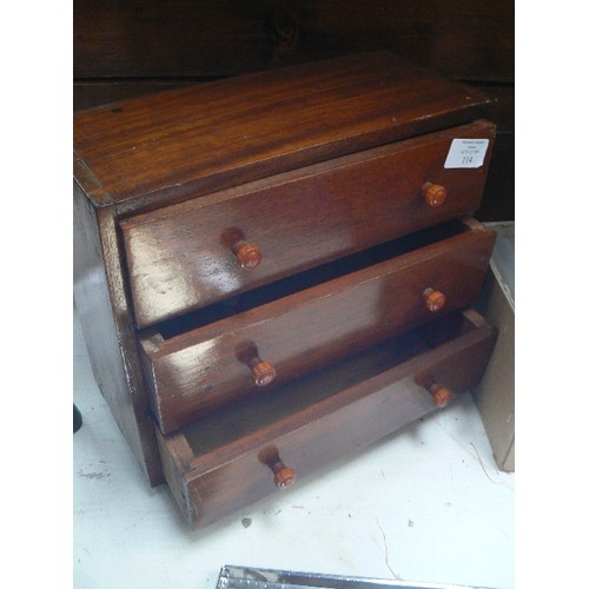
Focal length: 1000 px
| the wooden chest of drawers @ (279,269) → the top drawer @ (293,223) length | 4.1 centimeters |
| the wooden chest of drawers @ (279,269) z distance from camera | 76.9 centimeters |
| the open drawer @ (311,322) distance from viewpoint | 78.1 centimeters |
